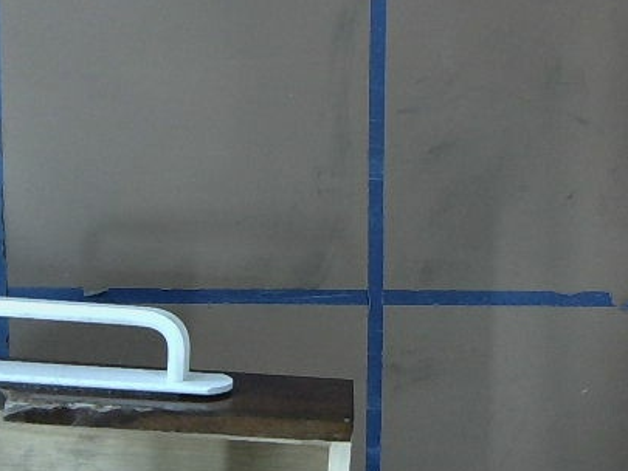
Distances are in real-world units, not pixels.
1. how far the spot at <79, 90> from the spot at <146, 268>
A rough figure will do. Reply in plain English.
The straight-line distance between the spot at <79, 90> and the spot at <146, 268> is 121 millimeters.
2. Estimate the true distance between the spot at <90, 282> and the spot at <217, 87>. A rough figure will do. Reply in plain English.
The spot at <90, 282> and the spot at <217, 87> are 152 millimeters apart.
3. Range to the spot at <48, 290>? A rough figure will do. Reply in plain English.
The spot at <48, 290> sits 481 millimeters from the camera.
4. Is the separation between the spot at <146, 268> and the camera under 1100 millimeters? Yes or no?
Yes
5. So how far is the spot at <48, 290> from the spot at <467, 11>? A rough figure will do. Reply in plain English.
The actual distance between the spot at <48, 290> and the spot at <467, 11> is close to 323 millimeters.
